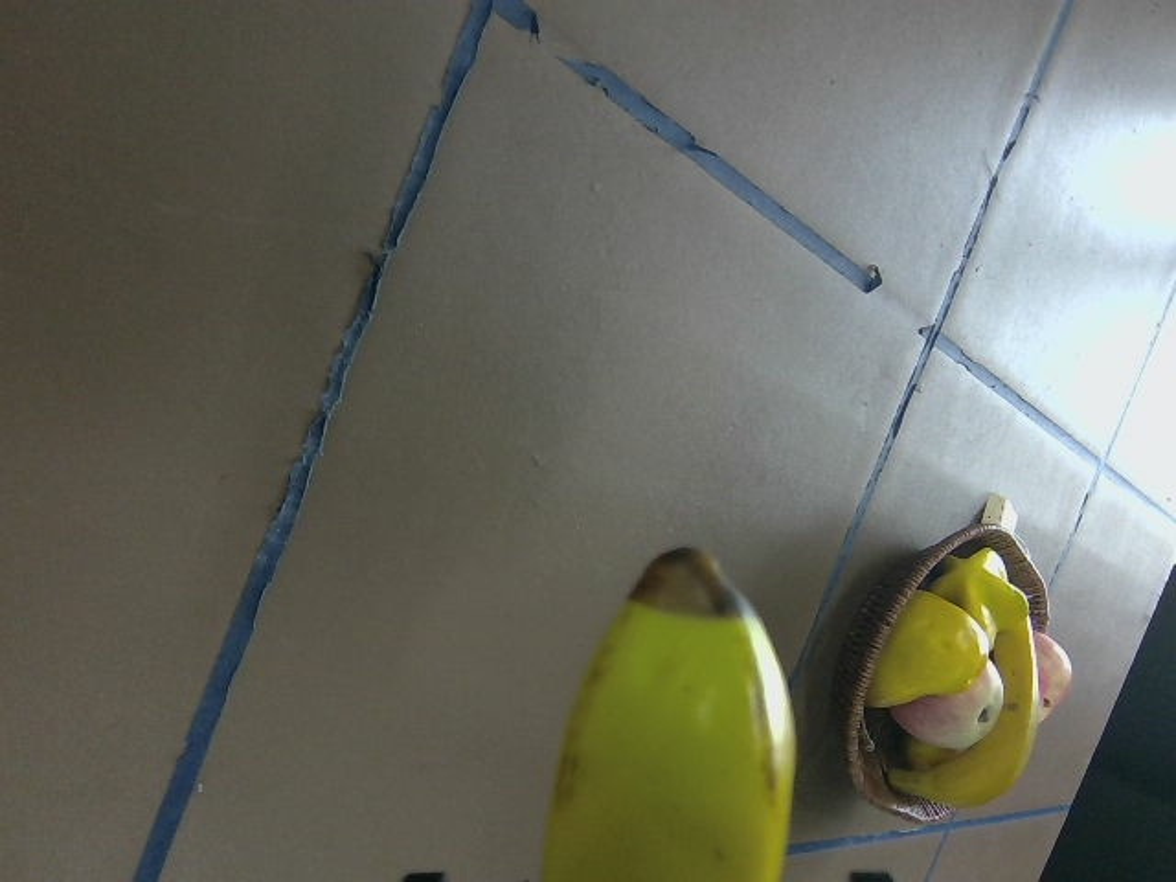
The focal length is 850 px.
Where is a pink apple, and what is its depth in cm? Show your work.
Location: (952, 721)
Edges: (912, 736), (1002, 693)
Span in pixels = √((1002 − 912)² + (736 − 693)²) = 100 px
Real span ≈ 7.2 cm
Depth = focal length × real span / span in pixels = 850 × 7.2 / 100 = 61.2 cm
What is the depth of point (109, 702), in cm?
30.3
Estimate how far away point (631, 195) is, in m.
0.39
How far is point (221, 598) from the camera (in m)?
0.32
